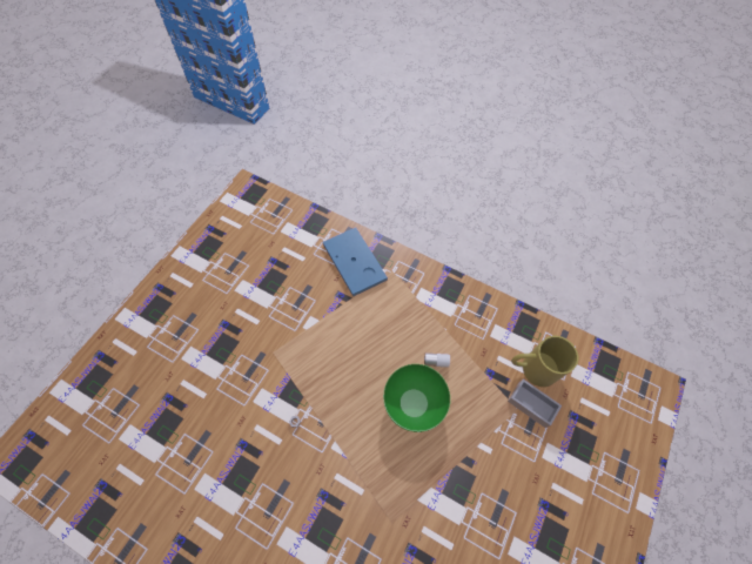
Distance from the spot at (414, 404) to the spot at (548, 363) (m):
0.295
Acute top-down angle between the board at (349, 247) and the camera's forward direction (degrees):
31
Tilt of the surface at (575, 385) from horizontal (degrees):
0
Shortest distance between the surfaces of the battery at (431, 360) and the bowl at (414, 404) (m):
0.025
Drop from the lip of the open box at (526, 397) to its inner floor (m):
0.026
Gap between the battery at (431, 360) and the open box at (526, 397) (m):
0.131
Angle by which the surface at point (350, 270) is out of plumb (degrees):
90
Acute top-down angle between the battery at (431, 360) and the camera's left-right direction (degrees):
4
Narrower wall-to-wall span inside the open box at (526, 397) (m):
0.039
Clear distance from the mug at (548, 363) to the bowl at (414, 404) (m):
0.143
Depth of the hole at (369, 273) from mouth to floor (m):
0.004
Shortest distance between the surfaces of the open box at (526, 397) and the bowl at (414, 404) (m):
0.126
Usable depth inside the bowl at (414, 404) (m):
0.057
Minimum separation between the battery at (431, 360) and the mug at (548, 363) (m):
0.120
